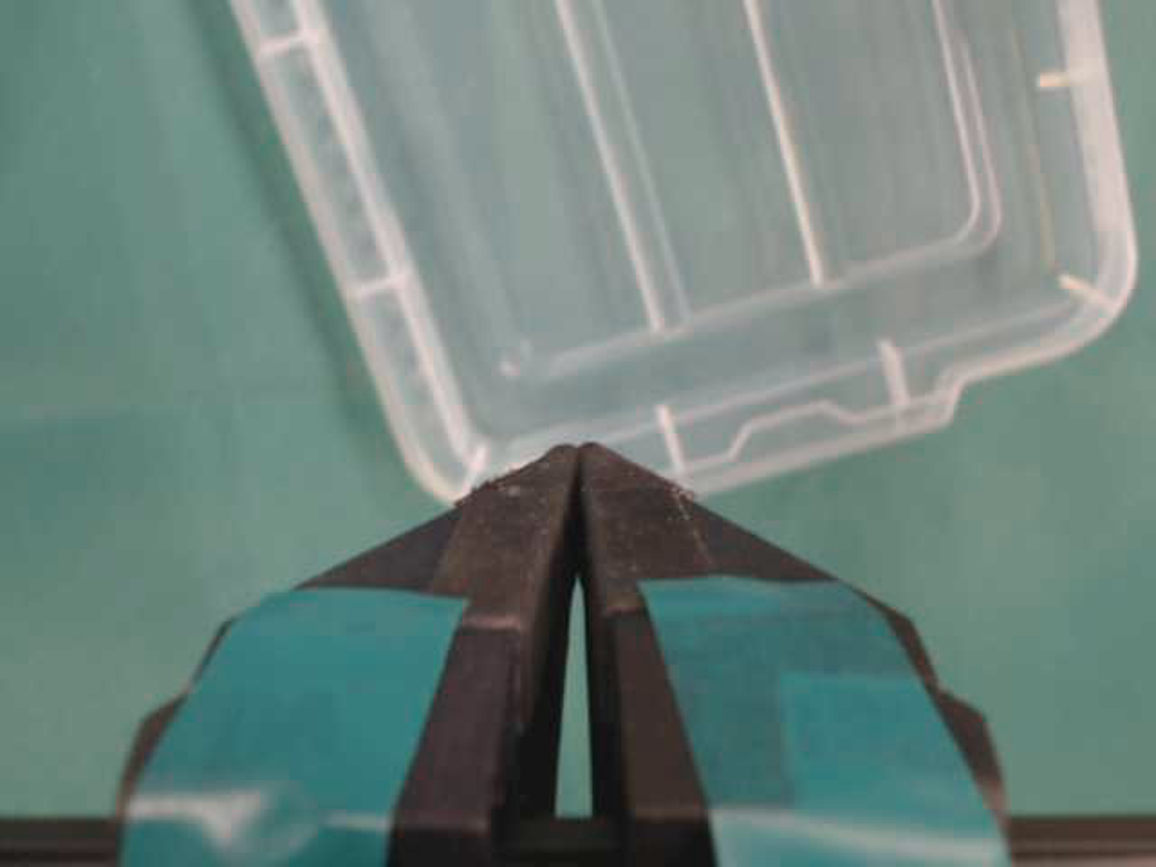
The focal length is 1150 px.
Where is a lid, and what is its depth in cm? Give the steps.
Position in the image: (725, 242)
Edges: (327, 249), (1133, 249)
Size in pixels = 1133 − 327 = 806 px
True size ≈ 21.2 cm
Depth = focal length × true size ÷ size in pixels = 1150 × 21.2 ÷ 806 = 30.2 cm
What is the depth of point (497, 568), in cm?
9.8
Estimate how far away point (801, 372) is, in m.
0.309
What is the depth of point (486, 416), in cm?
30.8
